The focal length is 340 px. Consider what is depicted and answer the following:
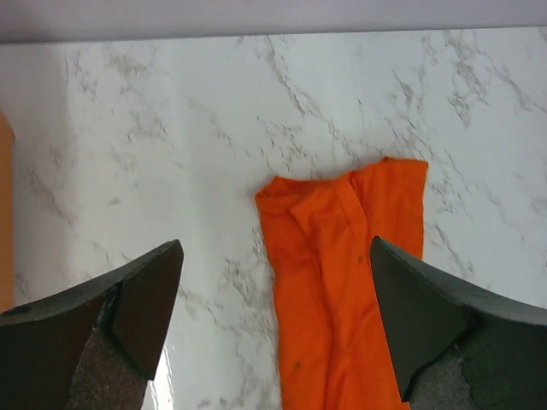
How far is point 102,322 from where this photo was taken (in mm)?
83

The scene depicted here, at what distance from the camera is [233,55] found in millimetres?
383

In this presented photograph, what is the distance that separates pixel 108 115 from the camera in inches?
13.67

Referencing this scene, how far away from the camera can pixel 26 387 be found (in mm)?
61

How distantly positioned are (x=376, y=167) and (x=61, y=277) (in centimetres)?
34.6

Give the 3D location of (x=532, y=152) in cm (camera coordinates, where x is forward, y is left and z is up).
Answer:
(46.7, -35.9, 7.6)

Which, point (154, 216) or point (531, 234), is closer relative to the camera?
point (154, 216)

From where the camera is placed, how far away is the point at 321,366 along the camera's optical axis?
36.8cm

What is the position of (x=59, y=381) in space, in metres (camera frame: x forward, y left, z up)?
(0.067, 0.045, -0.036)

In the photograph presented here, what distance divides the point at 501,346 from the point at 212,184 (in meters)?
0.327

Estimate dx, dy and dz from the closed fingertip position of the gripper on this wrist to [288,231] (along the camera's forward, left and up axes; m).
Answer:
(0.220, -0.013, -0.009)

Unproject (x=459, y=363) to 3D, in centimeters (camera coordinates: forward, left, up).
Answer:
(7.7, -4.2, -3.6)

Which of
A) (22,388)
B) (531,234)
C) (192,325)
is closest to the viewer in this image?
(22,388)

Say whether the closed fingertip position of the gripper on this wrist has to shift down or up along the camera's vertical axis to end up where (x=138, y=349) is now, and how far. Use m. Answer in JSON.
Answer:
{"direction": "down", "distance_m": 0.026}

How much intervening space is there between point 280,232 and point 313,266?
0.173ft

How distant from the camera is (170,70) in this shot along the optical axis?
36.6 cm

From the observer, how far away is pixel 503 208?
0.448 m

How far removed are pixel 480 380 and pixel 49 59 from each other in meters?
0.429

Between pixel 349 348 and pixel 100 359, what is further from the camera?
pixel 349 348

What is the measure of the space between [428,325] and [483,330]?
0.026 metres

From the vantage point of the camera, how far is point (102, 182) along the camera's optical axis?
1.117 ft

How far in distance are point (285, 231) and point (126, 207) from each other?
167 mm

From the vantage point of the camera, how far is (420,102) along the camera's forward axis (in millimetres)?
433

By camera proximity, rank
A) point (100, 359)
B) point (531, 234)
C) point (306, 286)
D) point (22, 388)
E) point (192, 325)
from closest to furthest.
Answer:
1. point (22, 388)
2. point (100, 359)
3. point (192, 325)
4. point (306, 286)
5. point (531, 234)

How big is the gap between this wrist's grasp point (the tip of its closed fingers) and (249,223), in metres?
0.223

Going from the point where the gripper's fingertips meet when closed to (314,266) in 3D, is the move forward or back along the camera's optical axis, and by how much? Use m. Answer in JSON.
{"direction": "forward", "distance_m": 0.223}

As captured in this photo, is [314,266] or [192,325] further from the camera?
[314,266]
